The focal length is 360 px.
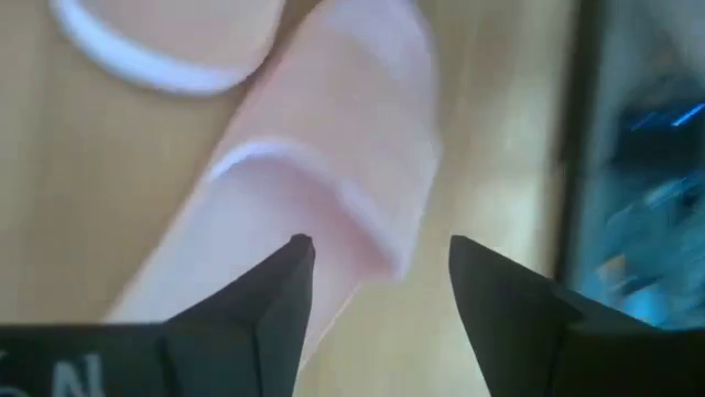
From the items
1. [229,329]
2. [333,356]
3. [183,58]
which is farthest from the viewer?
[333,356]

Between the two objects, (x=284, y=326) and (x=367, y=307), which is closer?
(x=284, y=326)

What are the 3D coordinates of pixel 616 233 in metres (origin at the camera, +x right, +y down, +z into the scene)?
(0.253, 0.033, 0.336)

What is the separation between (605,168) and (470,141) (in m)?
0.164

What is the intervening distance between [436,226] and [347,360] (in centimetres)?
10.5

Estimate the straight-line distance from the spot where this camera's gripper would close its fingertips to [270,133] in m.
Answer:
0.094

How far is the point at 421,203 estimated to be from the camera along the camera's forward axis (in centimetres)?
23.7

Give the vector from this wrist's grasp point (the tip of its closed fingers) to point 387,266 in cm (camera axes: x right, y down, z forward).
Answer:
(1.3, 2.4, 11.5)

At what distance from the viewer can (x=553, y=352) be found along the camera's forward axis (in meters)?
0.060

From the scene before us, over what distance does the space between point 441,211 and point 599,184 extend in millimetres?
188

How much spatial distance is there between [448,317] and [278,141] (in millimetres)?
181

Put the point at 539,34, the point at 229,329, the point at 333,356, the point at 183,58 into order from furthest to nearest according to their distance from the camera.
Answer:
1. the point at 539,34
2. the point at 333,356
3. the point at 183,58
4. the point at 229,329

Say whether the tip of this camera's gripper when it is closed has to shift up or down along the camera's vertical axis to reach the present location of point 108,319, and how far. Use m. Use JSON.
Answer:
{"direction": "down", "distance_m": 0.031}

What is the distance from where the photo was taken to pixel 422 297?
0.246 m

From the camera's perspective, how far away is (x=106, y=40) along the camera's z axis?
13.9 centimetres

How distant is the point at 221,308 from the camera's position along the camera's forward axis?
0.211 ft

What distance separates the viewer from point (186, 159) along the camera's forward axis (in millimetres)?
158

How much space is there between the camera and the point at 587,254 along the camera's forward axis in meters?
0.331

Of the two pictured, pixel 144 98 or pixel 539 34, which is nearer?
pixel 144 98

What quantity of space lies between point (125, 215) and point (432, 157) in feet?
0.588

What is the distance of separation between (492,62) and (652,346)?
27.1 cm

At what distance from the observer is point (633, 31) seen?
13.44 inches

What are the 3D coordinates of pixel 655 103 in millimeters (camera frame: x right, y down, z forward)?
(297, -92, 342)

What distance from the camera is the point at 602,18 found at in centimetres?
33.2

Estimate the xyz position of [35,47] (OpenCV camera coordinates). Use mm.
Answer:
(-113, -54, 128)

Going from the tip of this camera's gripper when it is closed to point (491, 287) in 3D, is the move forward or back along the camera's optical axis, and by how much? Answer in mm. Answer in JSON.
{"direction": "back", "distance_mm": 29}

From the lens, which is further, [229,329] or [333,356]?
[333,356]
